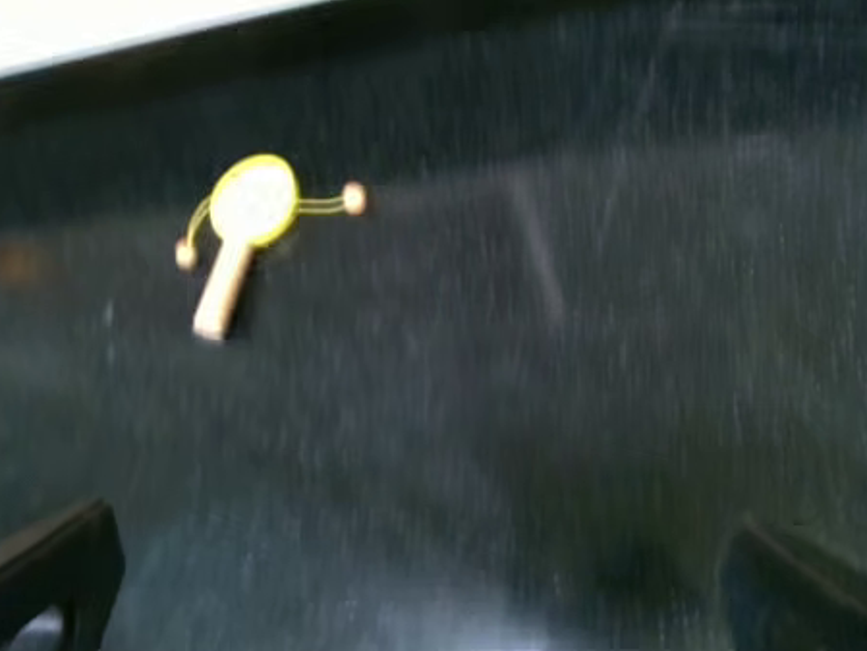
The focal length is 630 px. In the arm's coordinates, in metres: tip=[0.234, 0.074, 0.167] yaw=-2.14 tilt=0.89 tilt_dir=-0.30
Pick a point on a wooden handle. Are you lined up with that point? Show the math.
Wooden handle: pixel (219, 298)
Where the gripper would land, going straight down: (553, 543)
Offset right in the image ≈ -0.157 m
Offset up in the image ≈ 0.114 m
Image right, in the arm's axes = (cos(yaw), sin(yaw)) = (cos(-2.14), sin(-2.14)) = (-0.539, -0.842)
Image up, in the arm's axes = (-sin(yaw), cos(yaw)) = (0.842, -0.539)
Move = offset right × image right + offset up × image up = -0.157 × (-0.539, -0.842) + 0.114 × (0.842, -0.539) = (0.181, 0.071) m
Goal = tip + move = (0.234, 0.074) + (0.181, 0.071) = (0.415, 0.145) m
Length of the move = √(0.181² + 0.071²) = 0.194 m
Lined up (within 0.02 m)? 0.194 ≥ 0.02, so no
